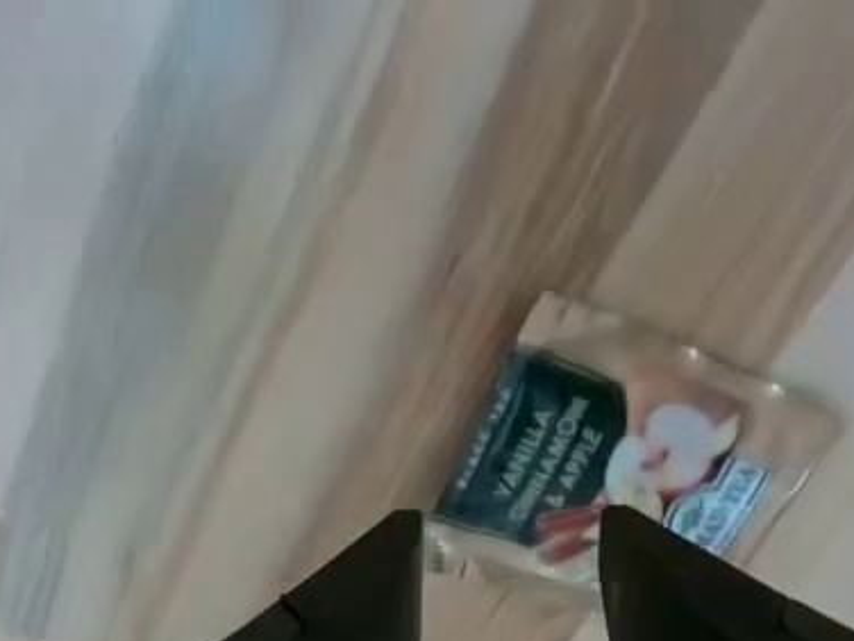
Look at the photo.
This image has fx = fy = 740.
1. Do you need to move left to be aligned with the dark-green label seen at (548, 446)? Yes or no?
no
